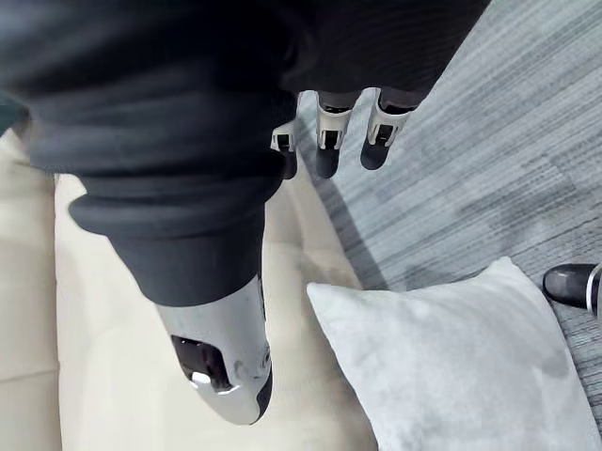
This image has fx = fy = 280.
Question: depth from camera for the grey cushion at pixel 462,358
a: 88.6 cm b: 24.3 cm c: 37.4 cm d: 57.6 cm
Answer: b

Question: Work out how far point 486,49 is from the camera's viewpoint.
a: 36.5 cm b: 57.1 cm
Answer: b

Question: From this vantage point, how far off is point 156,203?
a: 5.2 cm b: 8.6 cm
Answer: a

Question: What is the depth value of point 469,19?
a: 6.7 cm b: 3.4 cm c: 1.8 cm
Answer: a

